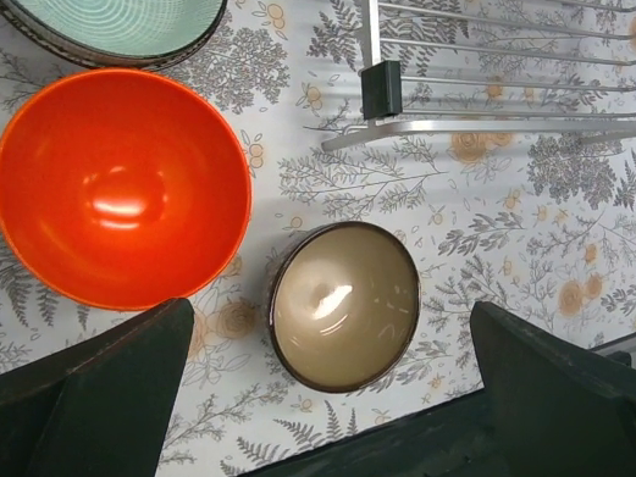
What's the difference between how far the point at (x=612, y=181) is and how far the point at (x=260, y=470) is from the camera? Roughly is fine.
160 mm

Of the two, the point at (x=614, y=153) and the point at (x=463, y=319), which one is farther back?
the point at (x=614, y=153)

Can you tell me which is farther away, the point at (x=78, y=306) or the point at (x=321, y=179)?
the point at (x=321, y=179)

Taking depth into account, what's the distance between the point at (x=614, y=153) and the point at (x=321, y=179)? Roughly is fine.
362 mm

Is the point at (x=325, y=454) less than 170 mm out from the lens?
nope

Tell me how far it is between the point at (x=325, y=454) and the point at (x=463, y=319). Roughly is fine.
170 mm

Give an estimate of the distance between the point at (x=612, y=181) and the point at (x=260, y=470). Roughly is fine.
466 mm

